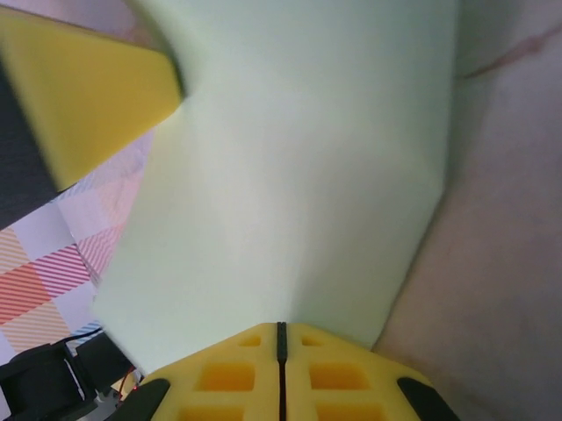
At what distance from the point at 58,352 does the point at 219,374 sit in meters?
0.419

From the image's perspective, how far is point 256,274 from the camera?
104 millimetres

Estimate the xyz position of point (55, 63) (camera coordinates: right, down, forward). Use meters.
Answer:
(-0.045, -0.030, 0.069)

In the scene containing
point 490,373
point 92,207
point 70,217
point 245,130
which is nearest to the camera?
point 490,373

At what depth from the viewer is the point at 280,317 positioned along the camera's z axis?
10.1cm

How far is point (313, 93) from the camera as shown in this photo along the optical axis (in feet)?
0.202

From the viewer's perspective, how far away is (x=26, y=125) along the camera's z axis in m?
0.070

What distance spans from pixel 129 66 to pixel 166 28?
0.059 ft

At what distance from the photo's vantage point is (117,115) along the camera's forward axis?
0.081 meters

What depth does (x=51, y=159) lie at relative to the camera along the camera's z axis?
0.242ft

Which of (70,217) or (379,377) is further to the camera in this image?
(70,217)

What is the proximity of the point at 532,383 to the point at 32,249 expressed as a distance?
742 mm

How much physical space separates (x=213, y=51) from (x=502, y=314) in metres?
0.077

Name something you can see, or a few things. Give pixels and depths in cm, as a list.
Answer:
- paper (299,175): 7.3 cm

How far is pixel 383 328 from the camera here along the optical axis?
0.243ft

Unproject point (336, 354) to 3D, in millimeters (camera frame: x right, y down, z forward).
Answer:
(12, 30, 72)

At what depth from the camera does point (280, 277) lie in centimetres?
9.5

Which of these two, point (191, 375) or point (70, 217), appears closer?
point (191, 375)
